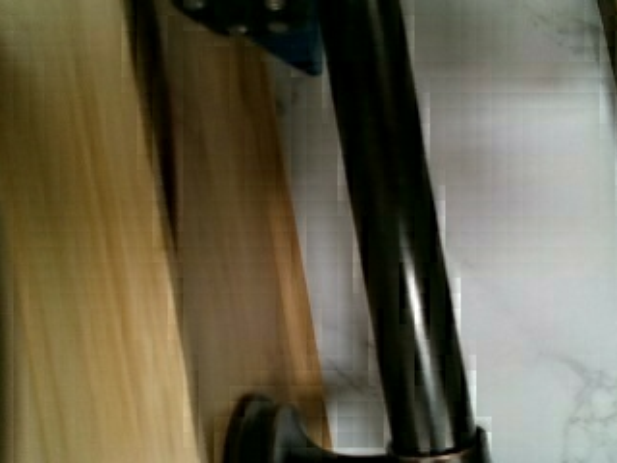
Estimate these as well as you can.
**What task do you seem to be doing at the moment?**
Unclear from this view

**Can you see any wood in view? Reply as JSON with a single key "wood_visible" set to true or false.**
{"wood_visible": true}

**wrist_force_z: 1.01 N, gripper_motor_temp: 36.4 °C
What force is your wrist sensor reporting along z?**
1.01 N

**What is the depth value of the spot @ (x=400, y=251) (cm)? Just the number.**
14.3

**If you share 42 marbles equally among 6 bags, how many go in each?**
Each bag gets 7 marbles.

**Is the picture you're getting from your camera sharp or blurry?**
Blurry, with blocky compression

